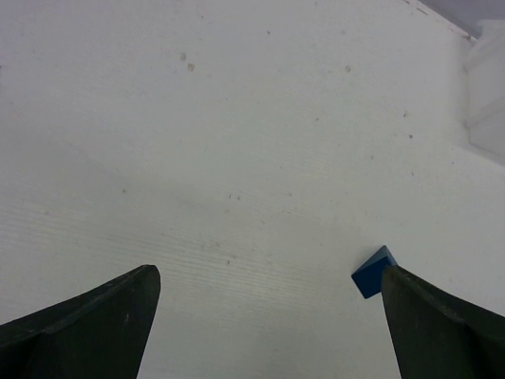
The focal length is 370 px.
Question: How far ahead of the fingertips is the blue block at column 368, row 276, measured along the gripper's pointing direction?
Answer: Estimated 0.127 meters.

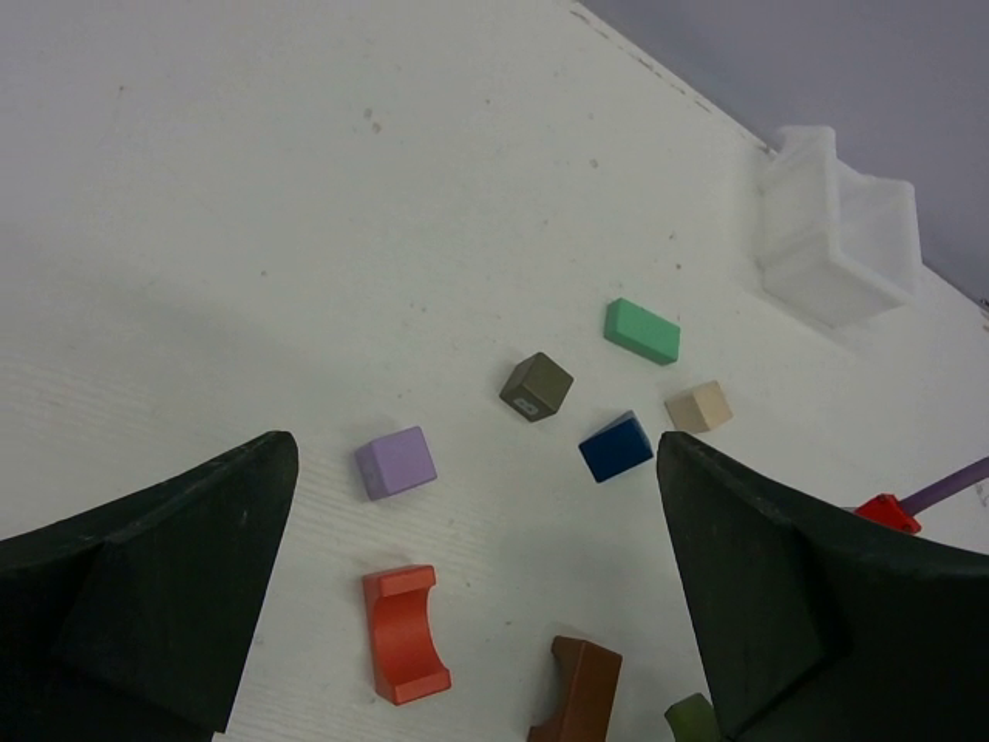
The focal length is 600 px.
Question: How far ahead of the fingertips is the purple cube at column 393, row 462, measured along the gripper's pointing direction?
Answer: Estimated 0.091 meters.

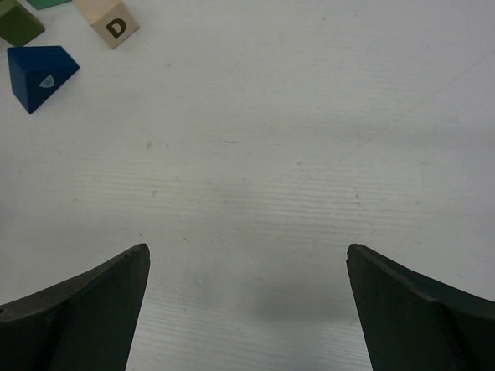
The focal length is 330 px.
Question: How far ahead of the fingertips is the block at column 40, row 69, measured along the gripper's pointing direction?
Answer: Estimated 0.156 meters.

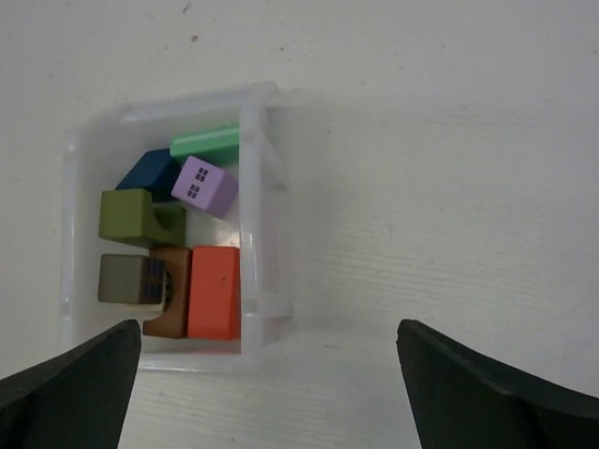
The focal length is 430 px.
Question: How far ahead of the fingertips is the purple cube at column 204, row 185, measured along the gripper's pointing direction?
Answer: Estimated 0.142 meters.

